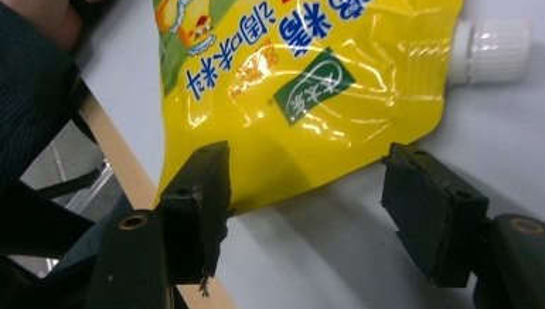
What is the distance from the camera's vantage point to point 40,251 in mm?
362

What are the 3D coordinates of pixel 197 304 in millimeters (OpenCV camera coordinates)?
(-34, 67, 139)

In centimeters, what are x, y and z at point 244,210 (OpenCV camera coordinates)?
(-1.2, 2.3, 12.9)

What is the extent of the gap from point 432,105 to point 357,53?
3.7cm

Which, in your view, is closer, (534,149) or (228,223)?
(534,149)

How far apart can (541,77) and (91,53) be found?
31.0 centimetres

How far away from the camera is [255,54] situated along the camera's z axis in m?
0.148

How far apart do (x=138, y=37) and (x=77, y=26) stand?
7.6 centimetres

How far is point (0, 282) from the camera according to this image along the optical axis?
0.185 feet

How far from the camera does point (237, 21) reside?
15.9 cm

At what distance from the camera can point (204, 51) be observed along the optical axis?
16.9 centimetres

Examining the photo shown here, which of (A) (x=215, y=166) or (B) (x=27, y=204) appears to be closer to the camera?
(A) (x=215, y=166)

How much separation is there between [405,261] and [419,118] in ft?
0.165

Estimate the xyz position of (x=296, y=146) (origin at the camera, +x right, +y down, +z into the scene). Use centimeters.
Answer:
(1.0, -0.3, 13.0)

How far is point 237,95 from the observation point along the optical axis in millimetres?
151

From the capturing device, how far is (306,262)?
121 millimetres

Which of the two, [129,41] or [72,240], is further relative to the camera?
[72,240]

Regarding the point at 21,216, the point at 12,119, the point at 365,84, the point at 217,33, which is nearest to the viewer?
the point at 365,84

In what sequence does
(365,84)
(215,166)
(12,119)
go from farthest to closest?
(12,119) > (365,84) > (215,166)

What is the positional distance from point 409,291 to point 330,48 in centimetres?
9.7

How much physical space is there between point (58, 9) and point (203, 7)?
147 millimetres

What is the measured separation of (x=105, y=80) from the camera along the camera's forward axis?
0.802 feet

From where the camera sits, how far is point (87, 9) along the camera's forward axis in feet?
0.922
